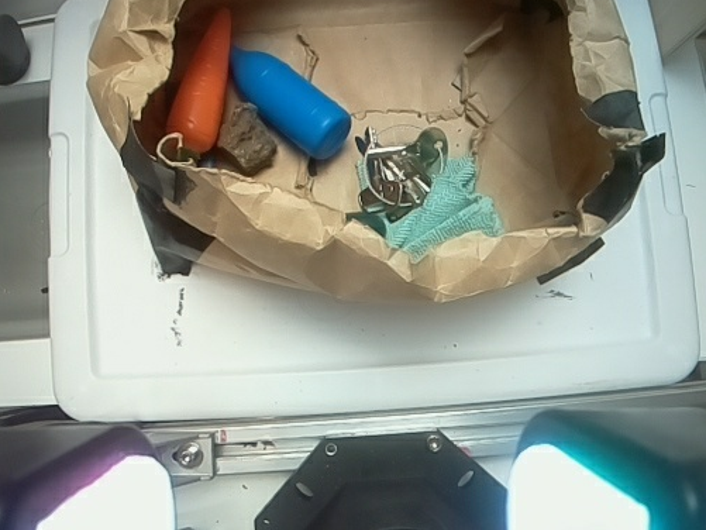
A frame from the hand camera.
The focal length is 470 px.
**Point to a white lid. Not visible? Then just say unknown.**
362,354

**Tell me the distance from the camera to point 430,323. Tell me briefly.**
Maybe 29.2 cm.

**Locate the cloth and estimate the distance from the camera (cm). Not visible? Then just say unknown.**
448,212, 27.6 cm

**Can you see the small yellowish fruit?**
no

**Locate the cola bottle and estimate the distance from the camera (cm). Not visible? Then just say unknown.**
unknown

**Can you measure point 95,26 to point 183,430? Tell me briefly.**
About 28.3 cm.

